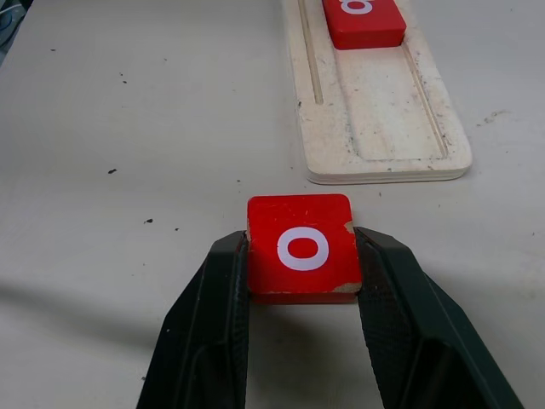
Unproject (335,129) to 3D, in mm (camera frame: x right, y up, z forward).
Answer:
(24, 27, 119)

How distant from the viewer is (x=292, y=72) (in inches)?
5.33

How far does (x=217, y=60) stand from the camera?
14.0cm

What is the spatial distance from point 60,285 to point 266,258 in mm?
59

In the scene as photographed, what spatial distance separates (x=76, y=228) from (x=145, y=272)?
27 millimetres

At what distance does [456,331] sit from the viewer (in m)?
0.060

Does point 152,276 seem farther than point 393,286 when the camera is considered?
Yes

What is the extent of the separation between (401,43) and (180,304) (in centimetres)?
13.9

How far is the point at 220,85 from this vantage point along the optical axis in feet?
0.437

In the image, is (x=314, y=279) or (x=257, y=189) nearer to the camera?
(x=314, y=279)

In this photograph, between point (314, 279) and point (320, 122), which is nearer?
point (314, 279)

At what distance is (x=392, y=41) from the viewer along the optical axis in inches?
5.54

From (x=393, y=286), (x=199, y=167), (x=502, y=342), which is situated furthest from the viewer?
(x=199, y=167)

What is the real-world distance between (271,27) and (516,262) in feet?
0.431

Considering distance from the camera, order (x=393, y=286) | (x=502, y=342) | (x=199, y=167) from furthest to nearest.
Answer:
(x=199, y=167) > (x=502, y=342) > (x=393, y=286)

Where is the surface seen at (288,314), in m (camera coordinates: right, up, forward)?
(0.006, -0.031, 0.095)

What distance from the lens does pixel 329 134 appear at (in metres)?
0.118

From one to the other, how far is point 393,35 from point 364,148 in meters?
0.058

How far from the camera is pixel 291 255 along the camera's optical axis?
0.090 meters

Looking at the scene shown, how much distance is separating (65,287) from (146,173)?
42 millimetres

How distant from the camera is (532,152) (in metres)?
0.120

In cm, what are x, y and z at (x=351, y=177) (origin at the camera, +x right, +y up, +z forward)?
(2.7, 0.9, 11.2)

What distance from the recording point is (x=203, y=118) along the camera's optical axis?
0.410 ft
